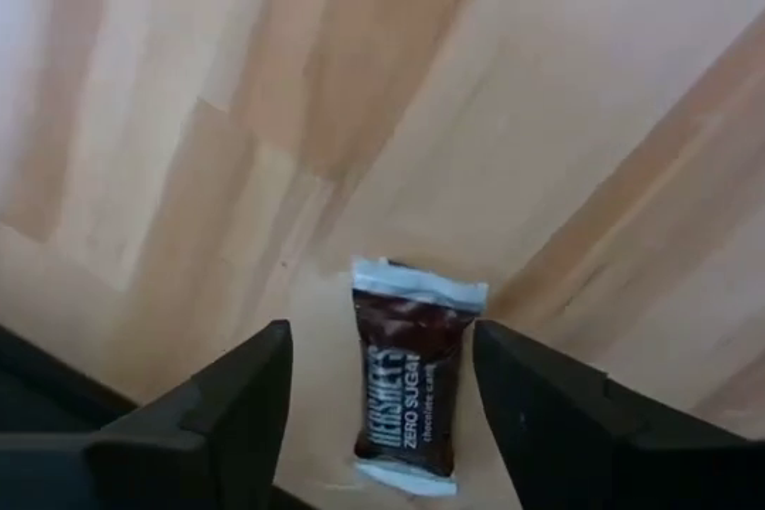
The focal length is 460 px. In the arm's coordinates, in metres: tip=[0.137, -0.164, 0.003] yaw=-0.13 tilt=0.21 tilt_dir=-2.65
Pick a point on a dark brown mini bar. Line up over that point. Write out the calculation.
Dark brown mini bar: at (403, 394)
Where the gripper would land: (386, 328)
Gap right in the image ≈ 0.005 m
Gap up in the image ≈ -0.021 m
Image right, in the arm's axes = (cos(yaw), sin(yaw)) = (cos(-0.13), sin(-0.13)) = (0.992, -0.130)
Image up, in the arm's axes = (-sin(yaw), cos(yaw)) = (0.130, 0.992)
Move = gap right × image right + gap up × image up = 0.005 × (0.992, -0.130) + (-0.021) × (0.130, 0.992) = (0.002, -0.021) m
Target = tip + move = (0.137, -0.164) + (0.002, -0.021) = (0.139, -0.185) m
Length of the move = √(0.002² + (-0.021)²) = 0.021 m
Lined up already (within 0.02 m)? 0.021 ≥ 0.02, so no
